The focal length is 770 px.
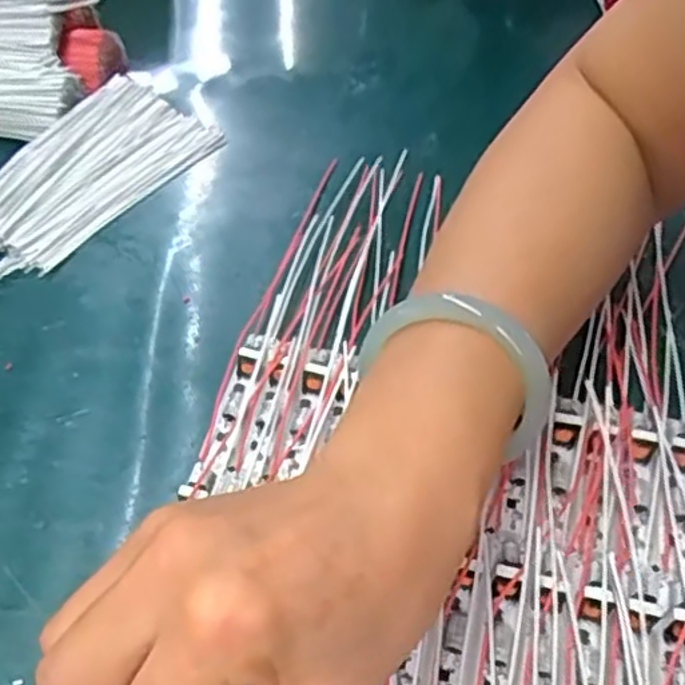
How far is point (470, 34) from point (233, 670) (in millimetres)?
600

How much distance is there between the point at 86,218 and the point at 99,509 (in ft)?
0.58

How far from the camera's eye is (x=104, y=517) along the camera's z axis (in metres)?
0.29

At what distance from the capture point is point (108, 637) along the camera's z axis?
0.18m

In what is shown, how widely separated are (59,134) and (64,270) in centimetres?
9.0

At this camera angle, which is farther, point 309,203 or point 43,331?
point 309,203

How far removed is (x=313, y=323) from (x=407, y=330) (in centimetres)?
9.6

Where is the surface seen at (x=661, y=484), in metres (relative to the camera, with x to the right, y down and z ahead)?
(0.122, 0.057, 0.308)

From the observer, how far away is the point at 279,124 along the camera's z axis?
1.556ft

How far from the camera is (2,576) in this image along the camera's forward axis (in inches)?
10.46

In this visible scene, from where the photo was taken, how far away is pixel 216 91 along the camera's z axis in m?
0.49

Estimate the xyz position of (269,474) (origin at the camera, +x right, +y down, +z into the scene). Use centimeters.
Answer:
(-3.1, 5.5, 30.7)

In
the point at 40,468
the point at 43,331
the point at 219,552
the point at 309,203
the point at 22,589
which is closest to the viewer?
the point at 219,552

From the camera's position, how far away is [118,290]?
0.37 metres

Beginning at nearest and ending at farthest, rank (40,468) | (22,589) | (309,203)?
1. (22,589)
2. (40,468)
3. (309,203)

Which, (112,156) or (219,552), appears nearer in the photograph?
(219,552)

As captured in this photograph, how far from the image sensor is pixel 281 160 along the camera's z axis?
453 mm

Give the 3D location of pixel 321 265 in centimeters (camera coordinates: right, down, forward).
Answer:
(-1.2, -3.6, 39.1)

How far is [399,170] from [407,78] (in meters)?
0.11

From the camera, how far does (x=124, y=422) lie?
0.32 metres

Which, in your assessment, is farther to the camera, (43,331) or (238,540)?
(43,331)

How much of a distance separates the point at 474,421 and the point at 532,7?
53.5 cm

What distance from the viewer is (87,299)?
369 mm
